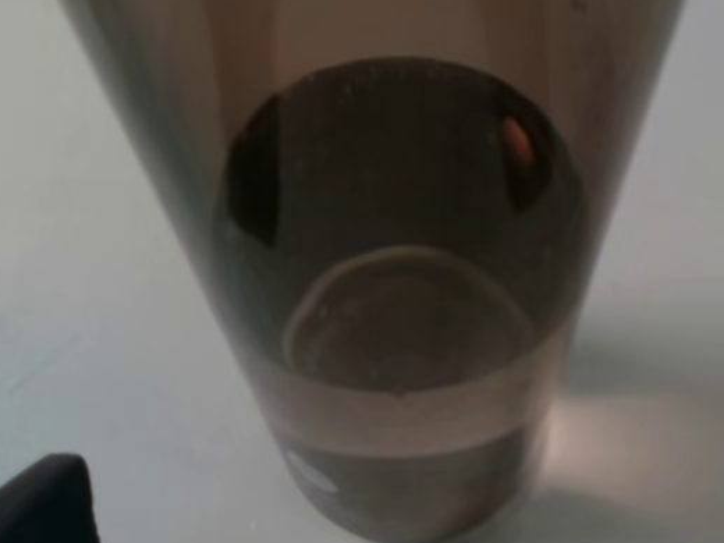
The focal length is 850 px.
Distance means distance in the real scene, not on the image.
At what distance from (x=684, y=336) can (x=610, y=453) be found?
4.0 centimetres

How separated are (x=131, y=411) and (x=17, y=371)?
3.5cm

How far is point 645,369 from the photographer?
0.22 metres

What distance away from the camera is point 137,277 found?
24.8 centimetres

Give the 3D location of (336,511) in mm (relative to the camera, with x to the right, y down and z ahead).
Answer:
(-6, 55, 197)

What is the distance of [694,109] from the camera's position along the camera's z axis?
268 millimetres

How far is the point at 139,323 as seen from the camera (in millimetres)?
240

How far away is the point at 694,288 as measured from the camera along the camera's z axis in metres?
0.23

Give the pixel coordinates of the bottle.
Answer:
(405, 249)

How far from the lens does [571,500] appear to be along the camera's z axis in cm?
20.6

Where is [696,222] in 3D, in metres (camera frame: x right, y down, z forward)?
(0.098, -0.014, 0.246)

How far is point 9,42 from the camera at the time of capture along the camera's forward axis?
0.30 m

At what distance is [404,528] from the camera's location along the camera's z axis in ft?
0.63

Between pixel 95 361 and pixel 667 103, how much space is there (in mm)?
191

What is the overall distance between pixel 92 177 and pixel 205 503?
0.11 m
